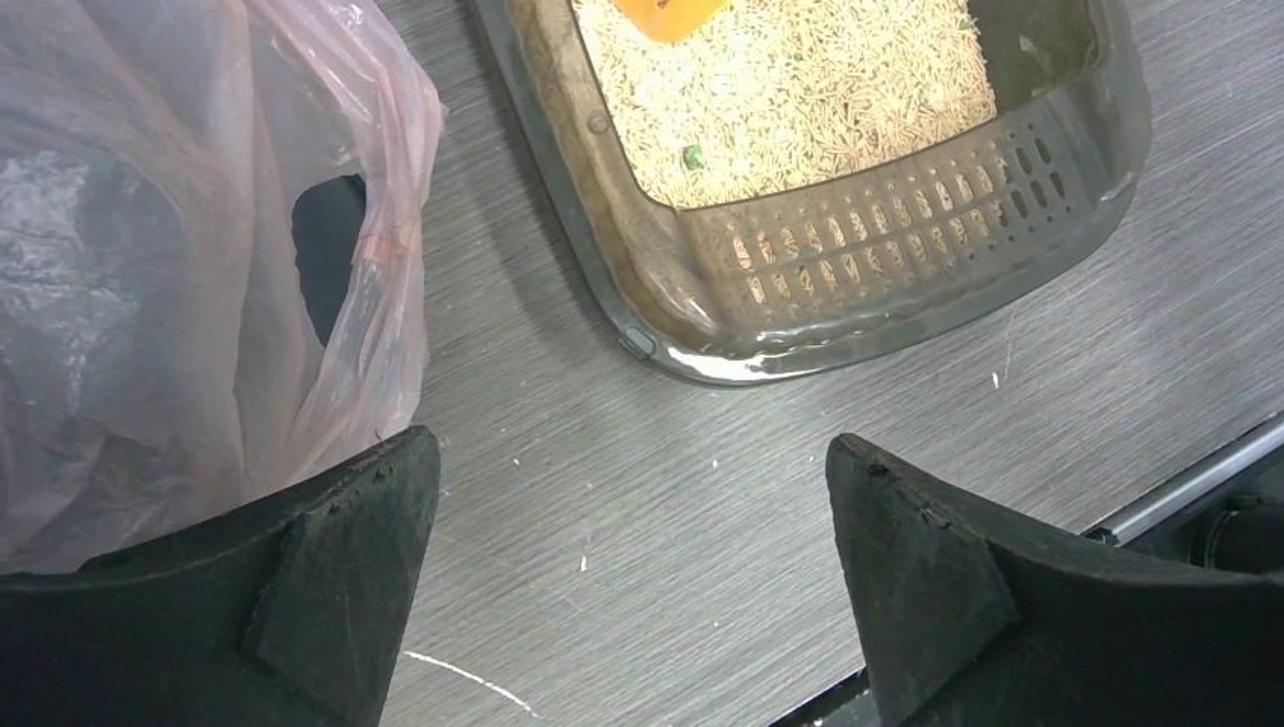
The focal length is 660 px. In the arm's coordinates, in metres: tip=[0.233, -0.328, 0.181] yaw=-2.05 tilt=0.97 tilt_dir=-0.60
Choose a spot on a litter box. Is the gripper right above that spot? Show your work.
Litter box: pixel (786, 283)
Where the gripper would land: (575, 435)
Offset right in the image ≈ 0.075 m
Offset up in the image ≈ 0.058 m
Image right, in the arm's axes = (cos(yaw), sin(yaw)) = (cos(-2.05), sin(-2.05)) = (-0.461, -0.887)
Image up, in the arm's axes = (-sin(yaw), cos(yaw)) = (0.887, -0.461)
Move = offset right × image right + offset up × image up = 0.075 × (-0.461, -0.887) + 0.058 × (0.887, -0.461) = (0.017, -0.093) m
New position = tip + move = (0.233, -0.328) + (0.017, -0.093) = (0.250, -0.421) m
Distance to move = √(0.017² + (-0.093)²) = 0.095 m
Lined up (within 0.02 m)? 0.095 ≥ 0.02, so no
